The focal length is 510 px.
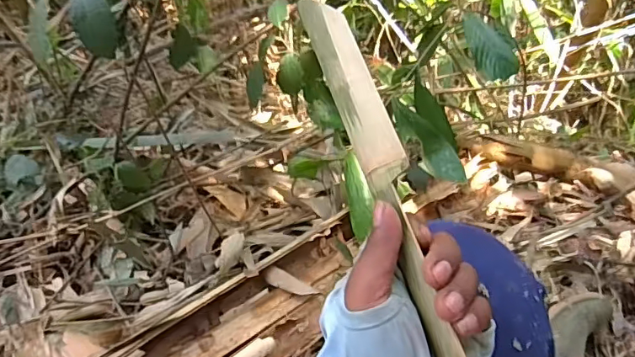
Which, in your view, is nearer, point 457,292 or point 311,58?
point 457,292

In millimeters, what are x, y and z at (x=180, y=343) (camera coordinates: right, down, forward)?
(-198, 241, 750)

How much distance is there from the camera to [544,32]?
1.955 meters

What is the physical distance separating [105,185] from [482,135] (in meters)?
0.739

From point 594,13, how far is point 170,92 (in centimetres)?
195.2

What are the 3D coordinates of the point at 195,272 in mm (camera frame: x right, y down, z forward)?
(-196, 154, 839)

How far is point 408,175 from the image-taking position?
3.137 feet

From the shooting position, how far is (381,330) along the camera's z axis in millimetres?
268

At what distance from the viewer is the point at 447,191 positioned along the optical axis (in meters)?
0.942

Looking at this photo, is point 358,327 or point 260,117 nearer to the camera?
point 358,327

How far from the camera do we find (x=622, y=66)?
1885 mm

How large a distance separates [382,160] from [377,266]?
0.224ft

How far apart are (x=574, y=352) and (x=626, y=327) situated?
17.4 centimetres

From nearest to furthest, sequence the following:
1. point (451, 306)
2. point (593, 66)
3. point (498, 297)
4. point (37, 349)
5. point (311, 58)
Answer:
point (451, 306) < point (498, 297) < point (37, 349) < point (311, 58) < point (593, 66)

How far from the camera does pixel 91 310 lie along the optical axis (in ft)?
2.593

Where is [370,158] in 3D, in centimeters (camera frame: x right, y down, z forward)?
(3.5, -1.2, 32.1)

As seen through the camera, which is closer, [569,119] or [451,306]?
[451,306]

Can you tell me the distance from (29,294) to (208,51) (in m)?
0.543

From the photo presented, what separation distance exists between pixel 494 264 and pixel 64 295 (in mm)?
701

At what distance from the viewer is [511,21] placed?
188.1cm

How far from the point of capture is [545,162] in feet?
3.841

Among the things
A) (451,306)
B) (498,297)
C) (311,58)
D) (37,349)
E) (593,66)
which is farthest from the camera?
(593,66)

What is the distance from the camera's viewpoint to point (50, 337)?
0.772 m
